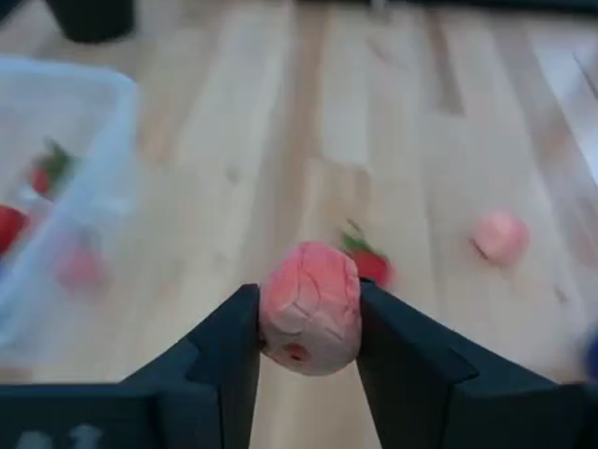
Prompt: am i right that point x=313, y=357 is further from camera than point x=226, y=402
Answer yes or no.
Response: yes

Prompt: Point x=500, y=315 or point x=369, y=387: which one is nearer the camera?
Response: Point x=369, y=387 sits closer.

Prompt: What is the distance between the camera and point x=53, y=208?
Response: Around 180 millimetres.

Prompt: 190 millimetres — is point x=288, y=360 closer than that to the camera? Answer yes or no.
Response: yes

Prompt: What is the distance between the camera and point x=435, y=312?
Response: 257 millimetres from the camera.

